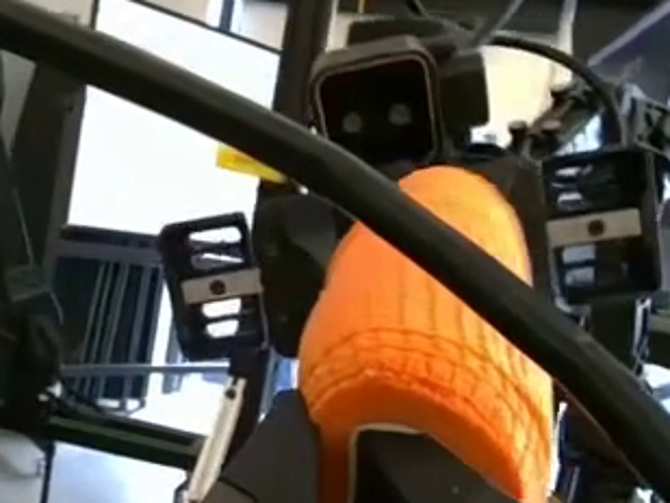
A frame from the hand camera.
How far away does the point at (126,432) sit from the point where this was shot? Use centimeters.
72.4 cm.
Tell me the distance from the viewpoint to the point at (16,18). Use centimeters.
8.0 cm.
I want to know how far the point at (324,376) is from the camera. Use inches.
3.7 in.
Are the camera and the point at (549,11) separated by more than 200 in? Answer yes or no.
No.
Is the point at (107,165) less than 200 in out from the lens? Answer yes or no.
Yes.
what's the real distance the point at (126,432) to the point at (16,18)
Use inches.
27.8 in.
